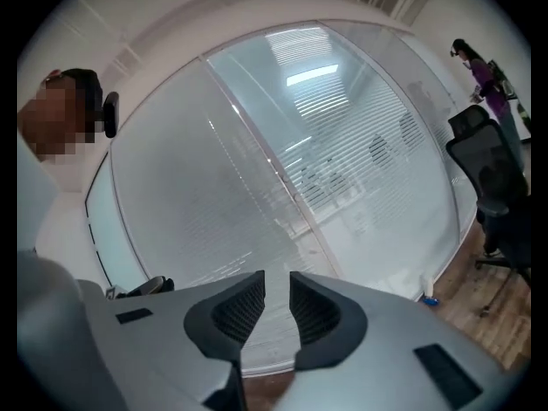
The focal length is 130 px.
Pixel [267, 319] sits 23.7 inches from the camera.
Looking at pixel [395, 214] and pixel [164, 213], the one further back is pixel [164, 213].
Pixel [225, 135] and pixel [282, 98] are 13.2 inches apart.
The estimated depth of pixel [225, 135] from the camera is 22.9 inches.
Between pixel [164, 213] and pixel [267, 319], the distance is 32.6 inches.
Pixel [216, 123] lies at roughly 23.0 inches from the camera.
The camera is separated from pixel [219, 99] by 22.7 inches.
